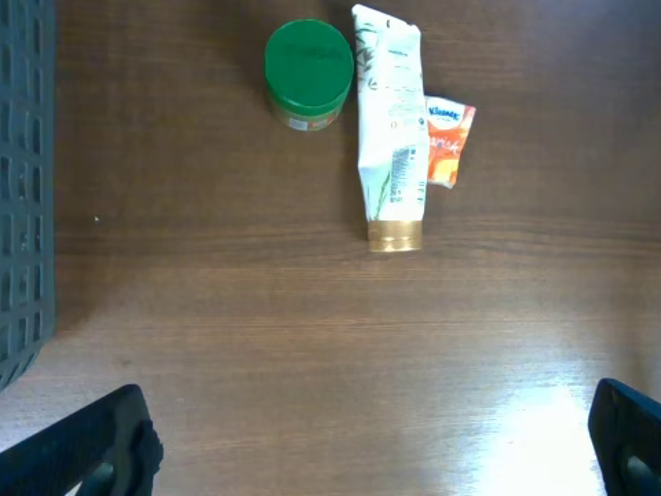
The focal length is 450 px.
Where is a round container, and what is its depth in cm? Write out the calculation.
Pixel: (309, 55)
Opposite edges: (266, 75), (351, 75)
Span in pixels = 351 - 266 = 85 px
True span ~ 6.2 cm
Distance from the camera = focal length * true span / span in pixels = 450 * 6.2 / 85 = 32.8 cm
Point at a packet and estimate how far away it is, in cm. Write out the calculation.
Pixel: (449, 115)
Opposite edges: (430, 182), (452, 101)
Span in pixels = sqrt((452 - 430)**2 + (182 - 101)**2) = 84 px
True span ~ 7.8 cm
Distance from the camera = focal length * true span / span in pixels = 450 * 7.8 / 84 = 41.8 cm
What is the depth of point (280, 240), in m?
0.412
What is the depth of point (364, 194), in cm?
39.7
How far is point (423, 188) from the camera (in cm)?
38.9
